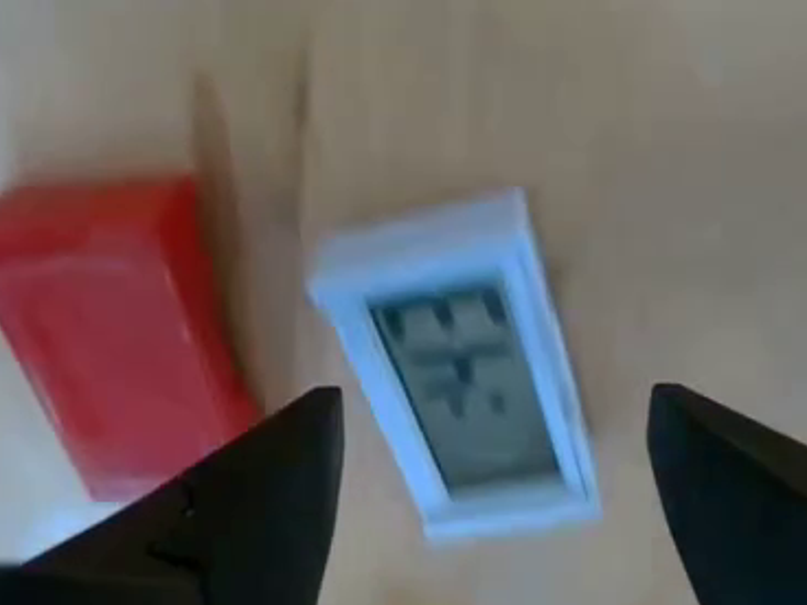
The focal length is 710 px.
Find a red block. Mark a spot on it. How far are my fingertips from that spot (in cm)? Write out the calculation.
Where the fingertips would meet: at (507, 416), depth ~ 10.9 cm
Red block: at (101, 334), depth ~ 11.4 cm
Forward = object depth - fingertip depth = 11.4 - 10.9 = 0.5 cm
Right of the fingertips ~ -6.5 cm
Down from the fingertips ~ -1.2 cm
Straight-line distance = sqrt(forward**2 + right**2 + down**2) = sqrt(0.5**2 + (-6.5)**2 + (-1.2)**2) = 6.6 cm
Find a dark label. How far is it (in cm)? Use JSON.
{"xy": [463, 389], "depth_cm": 12.3}
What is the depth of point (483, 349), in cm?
11.8
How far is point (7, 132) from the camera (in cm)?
11.7
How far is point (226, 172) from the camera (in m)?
0.118
